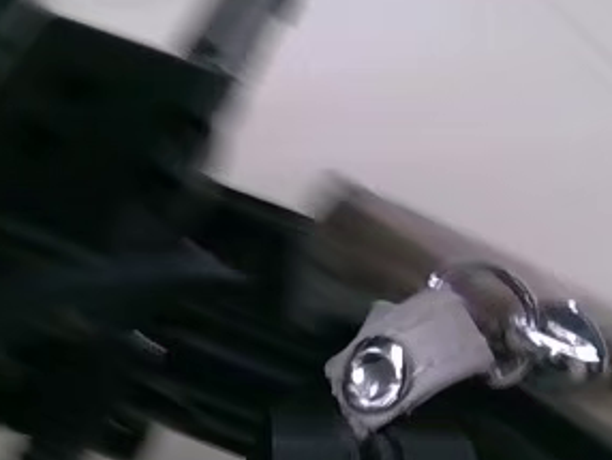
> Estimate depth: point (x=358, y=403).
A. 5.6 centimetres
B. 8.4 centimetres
B
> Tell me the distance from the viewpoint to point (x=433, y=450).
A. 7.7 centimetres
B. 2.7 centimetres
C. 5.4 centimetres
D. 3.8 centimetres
A
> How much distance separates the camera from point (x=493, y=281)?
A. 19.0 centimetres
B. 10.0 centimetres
B
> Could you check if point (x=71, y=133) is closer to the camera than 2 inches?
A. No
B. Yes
A
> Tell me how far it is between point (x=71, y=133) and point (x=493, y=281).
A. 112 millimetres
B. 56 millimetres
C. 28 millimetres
B
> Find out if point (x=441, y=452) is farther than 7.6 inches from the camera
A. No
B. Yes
A
